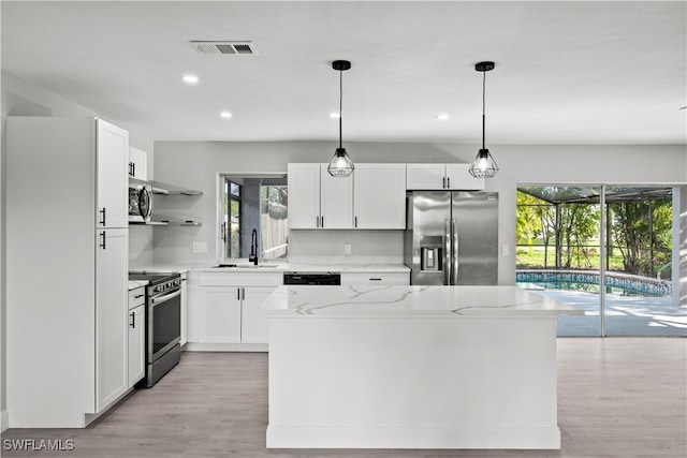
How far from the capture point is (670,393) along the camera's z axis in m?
3.71

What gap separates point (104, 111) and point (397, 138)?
114 inches

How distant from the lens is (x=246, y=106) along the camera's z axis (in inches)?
154

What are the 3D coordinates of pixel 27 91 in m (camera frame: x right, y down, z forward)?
(-2.19, -0.95, 3.26)

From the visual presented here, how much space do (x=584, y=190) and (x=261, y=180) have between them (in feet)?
12.9

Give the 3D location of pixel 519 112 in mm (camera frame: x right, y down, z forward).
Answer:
(1512, -1008, 4043)

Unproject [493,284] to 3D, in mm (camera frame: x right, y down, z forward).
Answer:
(1541, 574, 4828)

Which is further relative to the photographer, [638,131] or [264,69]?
[638,131]

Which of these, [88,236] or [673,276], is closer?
[88,236]

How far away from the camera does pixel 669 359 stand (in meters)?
4.62

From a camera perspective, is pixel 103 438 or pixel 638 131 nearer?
pixel 103 438

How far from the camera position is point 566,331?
566cm

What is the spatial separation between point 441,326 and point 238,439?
4.67 feet

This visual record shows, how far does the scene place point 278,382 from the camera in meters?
2.76

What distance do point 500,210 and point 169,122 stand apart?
3784 mm

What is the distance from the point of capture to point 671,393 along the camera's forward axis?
146 inches

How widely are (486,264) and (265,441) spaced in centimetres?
297

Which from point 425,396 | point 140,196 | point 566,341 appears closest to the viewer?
point 425,396

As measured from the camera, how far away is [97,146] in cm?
300

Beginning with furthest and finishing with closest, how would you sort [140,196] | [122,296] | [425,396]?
[140,196] > [122,296] > [425,396]

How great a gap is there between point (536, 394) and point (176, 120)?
3727 mm

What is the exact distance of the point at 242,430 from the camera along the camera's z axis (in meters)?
3.00

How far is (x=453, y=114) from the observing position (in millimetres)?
4125
